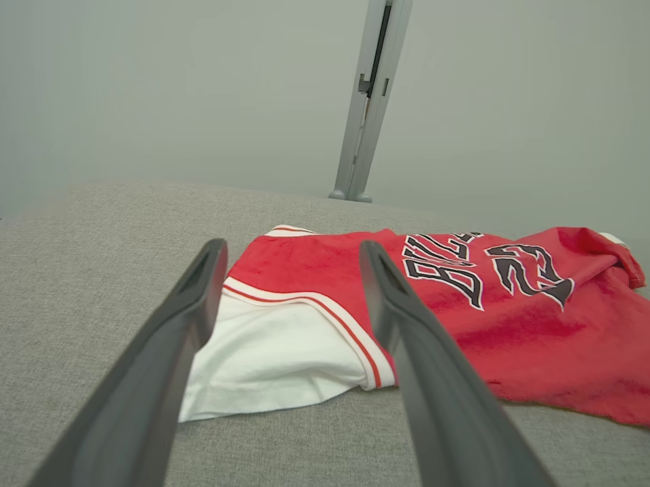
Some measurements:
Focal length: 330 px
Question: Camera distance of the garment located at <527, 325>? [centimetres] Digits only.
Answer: 28

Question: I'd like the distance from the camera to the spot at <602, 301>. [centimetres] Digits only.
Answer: 34

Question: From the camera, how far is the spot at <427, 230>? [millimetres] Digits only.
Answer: 434

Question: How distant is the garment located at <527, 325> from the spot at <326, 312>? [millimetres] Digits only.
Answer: 160

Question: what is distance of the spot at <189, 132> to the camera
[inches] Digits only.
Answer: 28

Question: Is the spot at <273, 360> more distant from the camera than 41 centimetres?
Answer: no

